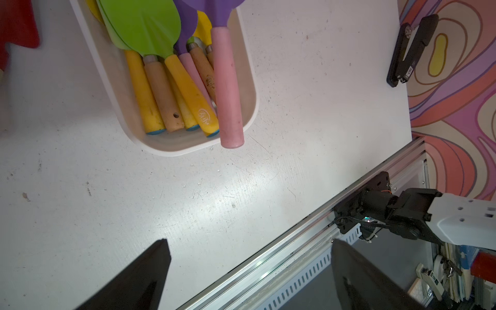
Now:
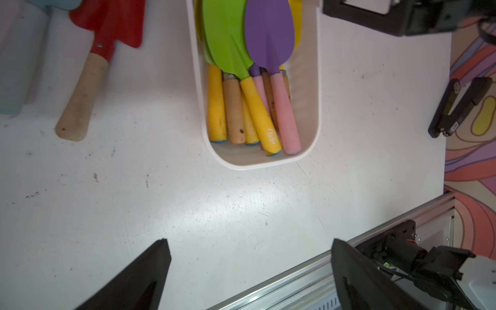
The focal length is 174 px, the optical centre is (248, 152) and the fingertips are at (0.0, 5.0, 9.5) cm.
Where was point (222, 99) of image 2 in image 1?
[148, 85]
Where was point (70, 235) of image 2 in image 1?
[13, 262]
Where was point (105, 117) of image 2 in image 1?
[18, 131]
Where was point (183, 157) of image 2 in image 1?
[124, 157]
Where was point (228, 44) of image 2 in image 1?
[142, 23]
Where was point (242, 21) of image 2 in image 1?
out of view
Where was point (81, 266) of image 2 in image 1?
[35, 289]
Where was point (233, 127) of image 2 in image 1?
[165, 113]
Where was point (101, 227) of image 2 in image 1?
[47, 247]
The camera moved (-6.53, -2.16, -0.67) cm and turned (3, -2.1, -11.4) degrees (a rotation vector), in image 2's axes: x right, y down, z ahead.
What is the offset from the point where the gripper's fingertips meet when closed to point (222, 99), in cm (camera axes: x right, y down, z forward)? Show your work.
In image 1: (148, 85)
Lens distortion: small
With the camera's turn undone = (148, 85) rotated by (-3, 2.1, 11.4) degrees = (172, 79)
Disparity in x = 172 - 222 = -50 px
Pixels from centre = 172 - 248 = -76 px
Depth = (focal length * move right - pixels from centre * move ahead) / disparity = (174 * (-6.53) - (-76) * (-0.67)) / (-50) = (-1136.22 - 50.92) / (-50) = -1187.14 / (-50) = 23.7 cm
Right of the camera ~ -3.6 cm
Down from the camera ~ -6.8 cm
Offset = (right, down, depth) - fingertips = (-3.6, -6.8, 23.7) - (0.0, 5.0, 9.5) = (-3.6, -11.8, 14.2) cm
Between the fingers? no
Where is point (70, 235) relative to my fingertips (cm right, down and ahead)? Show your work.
In image 1: (13, 262)
Lens distortion: small
With the camera's turn undone = (13, 262) rotated by (-3, 2.1, 11.4) degrees = (7, 222)
Disparity in x = 7 - 70 = -63 px
Pixels from centre = 7 - 248 = -241 px
Depth = (focal length * move right - pixels from centre * move ahead) / disparity = (174 * (-6.53) - (-241) * (-0.67)) / (-63) = (-1136.22 - 161.47) / (-63) = -1297.69 / (-63) = 20.6 cm
Right of the camera ~ -21.2 cm
Down from the camera ~ 9.3 cm
Offset = (right, down, depth) - fingertips = (-21.2, 9.3, 20.6) - (0.0, 5.0, 9.5) = (-21.2, 4.3, 11.1) cm
Between the fingers? no
